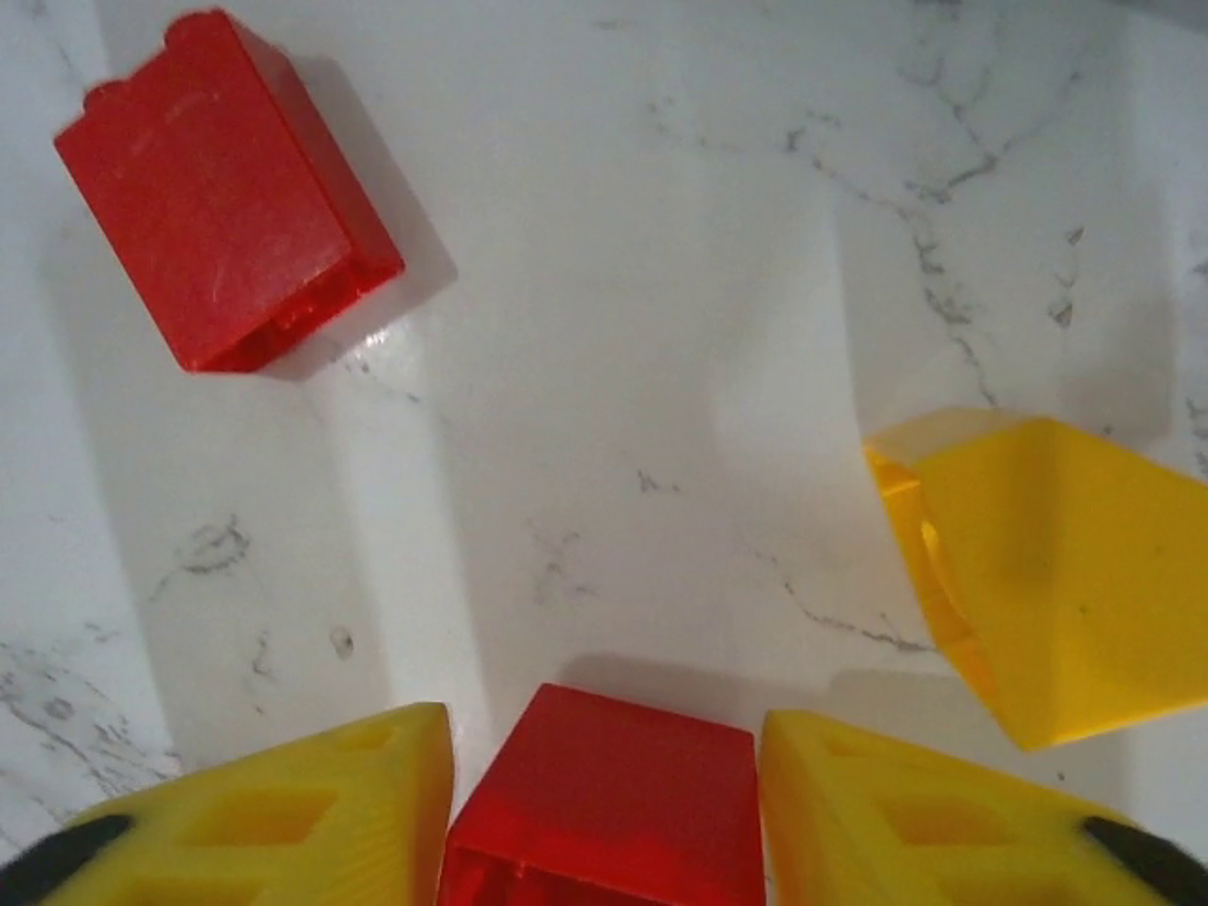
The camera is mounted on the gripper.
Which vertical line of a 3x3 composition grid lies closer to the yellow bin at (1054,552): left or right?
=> Right
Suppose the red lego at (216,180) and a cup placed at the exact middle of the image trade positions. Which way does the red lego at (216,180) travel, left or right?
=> Right
